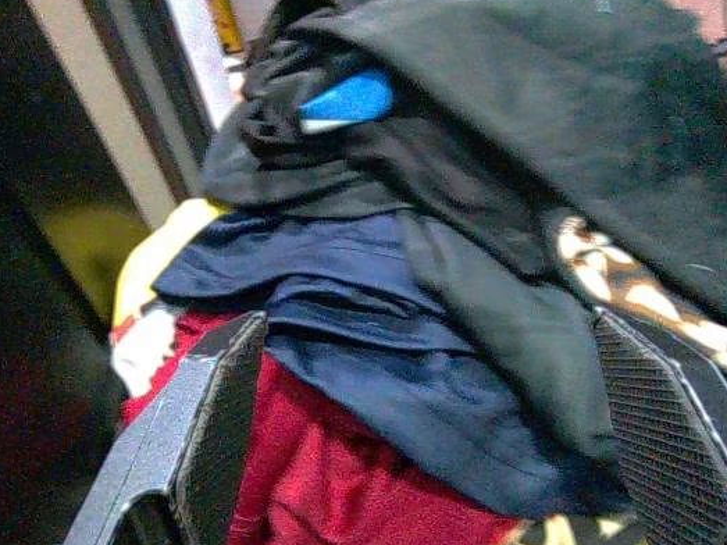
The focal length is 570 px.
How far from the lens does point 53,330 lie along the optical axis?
287 millimetres

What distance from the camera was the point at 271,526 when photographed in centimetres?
21.3

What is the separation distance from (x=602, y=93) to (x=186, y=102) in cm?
91.7

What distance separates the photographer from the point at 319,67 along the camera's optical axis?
27.1cm

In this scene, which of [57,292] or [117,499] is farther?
[57,292]

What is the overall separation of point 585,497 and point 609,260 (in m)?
0.086

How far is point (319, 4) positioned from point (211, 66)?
2.659 ft

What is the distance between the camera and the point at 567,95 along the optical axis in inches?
9.54

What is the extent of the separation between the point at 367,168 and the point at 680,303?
137 millimetres

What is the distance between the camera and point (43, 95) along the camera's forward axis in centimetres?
31.1

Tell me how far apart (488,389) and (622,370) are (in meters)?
0.103

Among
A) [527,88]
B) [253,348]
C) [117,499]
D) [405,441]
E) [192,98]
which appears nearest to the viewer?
[117,499]

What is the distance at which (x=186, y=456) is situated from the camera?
72 millimetres

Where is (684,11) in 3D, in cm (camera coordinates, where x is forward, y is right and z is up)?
(26.5, 15.0, 12.2)

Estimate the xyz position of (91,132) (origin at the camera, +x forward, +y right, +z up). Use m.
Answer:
(0.355, -0.172, 0.088)

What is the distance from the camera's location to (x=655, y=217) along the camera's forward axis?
0.227 meters

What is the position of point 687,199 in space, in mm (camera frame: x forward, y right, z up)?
(237, 134, 30)

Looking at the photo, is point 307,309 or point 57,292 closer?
point 307,309

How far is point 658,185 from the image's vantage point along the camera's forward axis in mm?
236

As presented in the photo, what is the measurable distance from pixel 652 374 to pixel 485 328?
114 mm

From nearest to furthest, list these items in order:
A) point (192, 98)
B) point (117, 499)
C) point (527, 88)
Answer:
point (117, 499) → point (527, 88) → point (192, 98)

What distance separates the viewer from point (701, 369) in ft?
0.285
